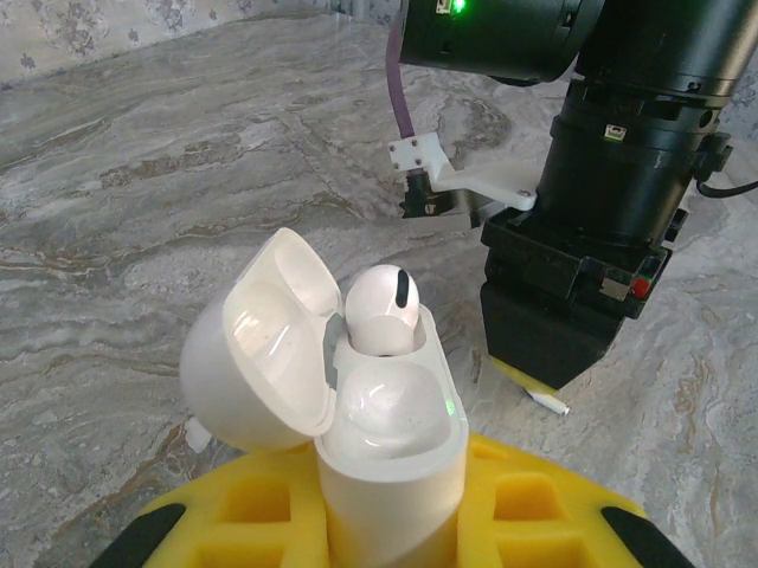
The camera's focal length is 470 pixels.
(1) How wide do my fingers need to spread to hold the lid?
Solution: 2.1 centimeters.
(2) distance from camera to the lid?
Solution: 5.5 centimeters.
